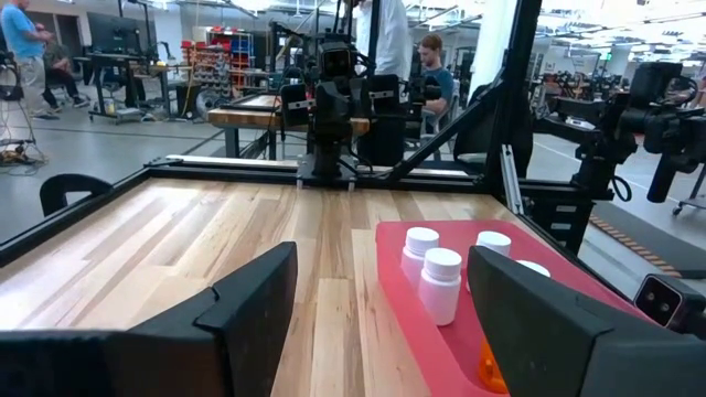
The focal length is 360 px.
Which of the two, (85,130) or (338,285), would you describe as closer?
(338,285)

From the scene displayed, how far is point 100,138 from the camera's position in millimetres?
3932

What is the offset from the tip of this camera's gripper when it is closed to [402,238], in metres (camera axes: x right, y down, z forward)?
(0.046, 0.025, 0.320)

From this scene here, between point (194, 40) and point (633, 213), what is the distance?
4.922m

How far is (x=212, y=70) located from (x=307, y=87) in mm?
4034

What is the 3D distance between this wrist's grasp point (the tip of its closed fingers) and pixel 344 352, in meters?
0.248

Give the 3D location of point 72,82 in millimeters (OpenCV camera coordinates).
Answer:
(-3498, -1477, 4362)

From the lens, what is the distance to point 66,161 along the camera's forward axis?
3114 millimetres

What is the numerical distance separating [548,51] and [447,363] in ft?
15.175

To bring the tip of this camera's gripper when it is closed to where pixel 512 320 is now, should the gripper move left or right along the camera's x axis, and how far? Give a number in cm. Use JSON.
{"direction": "right", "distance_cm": 2.6}

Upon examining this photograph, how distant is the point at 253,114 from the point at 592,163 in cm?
144.8

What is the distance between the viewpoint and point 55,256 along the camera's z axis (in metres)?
0.435

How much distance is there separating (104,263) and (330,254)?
0.279 m

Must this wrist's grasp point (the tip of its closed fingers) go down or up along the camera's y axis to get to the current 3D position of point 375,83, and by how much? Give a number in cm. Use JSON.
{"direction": "up", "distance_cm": 21.4}

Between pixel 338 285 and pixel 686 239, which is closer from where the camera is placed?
pixel 338 285

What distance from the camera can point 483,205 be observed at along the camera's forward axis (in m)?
0.724

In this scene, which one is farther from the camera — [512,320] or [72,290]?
[72,290]

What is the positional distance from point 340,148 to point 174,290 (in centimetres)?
45.0

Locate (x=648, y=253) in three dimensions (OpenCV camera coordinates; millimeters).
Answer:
(2042, 359, 2465)

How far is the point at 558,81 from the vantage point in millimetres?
3737

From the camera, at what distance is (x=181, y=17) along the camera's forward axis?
4.222m

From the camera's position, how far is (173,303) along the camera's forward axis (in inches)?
14.57

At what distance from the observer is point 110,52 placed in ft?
14.334

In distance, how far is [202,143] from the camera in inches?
149.68

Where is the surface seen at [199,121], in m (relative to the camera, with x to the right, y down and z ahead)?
(-2.212, -1.130, 5.032)

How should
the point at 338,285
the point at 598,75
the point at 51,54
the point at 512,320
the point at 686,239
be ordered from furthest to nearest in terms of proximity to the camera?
the point at 51,54
the point at 598,75
the point at 686,239
the point at 338,285
the point at 512,320

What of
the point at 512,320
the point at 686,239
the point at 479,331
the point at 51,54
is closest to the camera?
the point at 512,320
